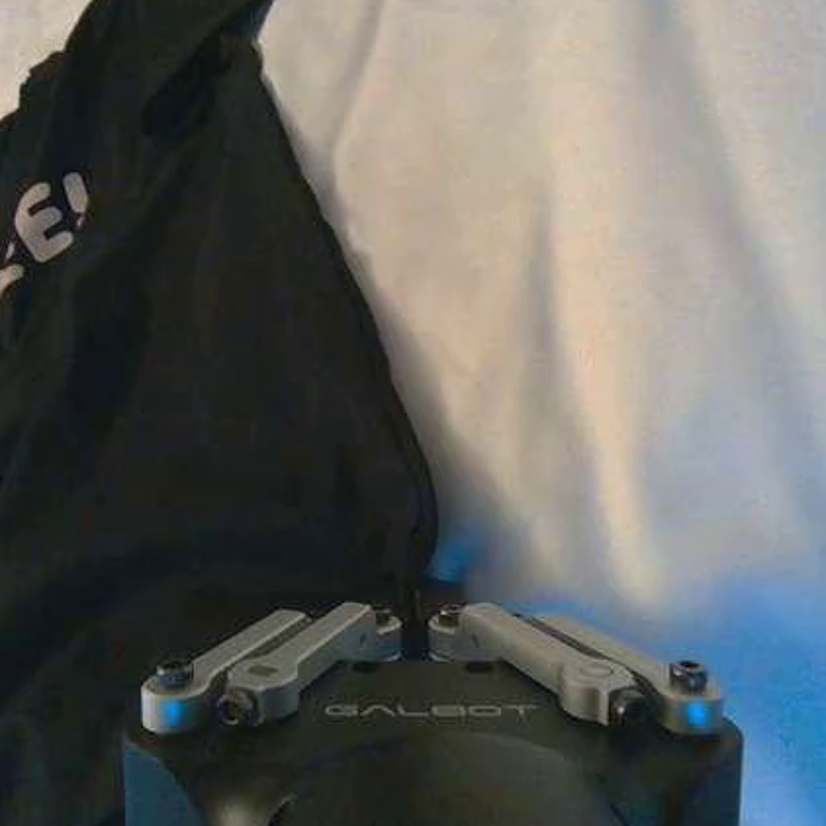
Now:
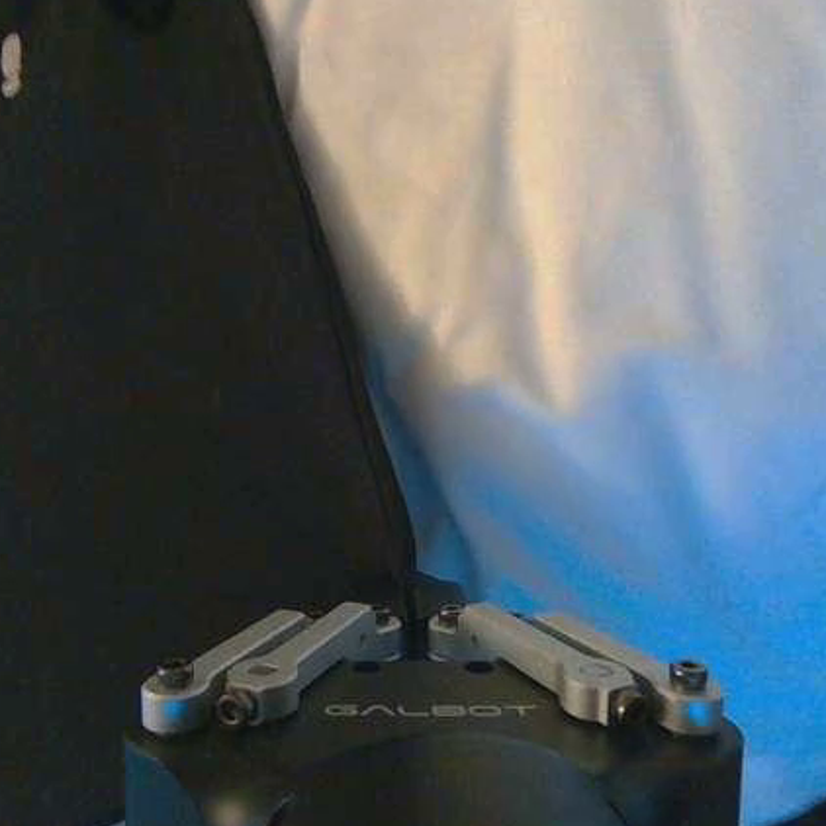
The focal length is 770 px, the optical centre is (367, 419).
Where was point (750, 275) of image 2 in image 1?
out of view
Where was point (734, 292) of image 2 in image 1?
out of view
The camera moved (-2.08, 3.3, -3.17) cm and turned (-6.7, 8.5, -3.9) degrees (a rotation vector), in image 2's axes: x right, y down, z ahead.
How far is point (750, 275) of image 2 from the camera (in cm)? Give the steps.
In image 1: out of view, so can't triangulate
Estimated depth ≈ 19.8 cm
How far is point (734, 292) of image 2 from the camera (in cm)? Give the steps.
In image 1: out of view, so can't triangulate
Estimated depth ≈ 19.9 cm
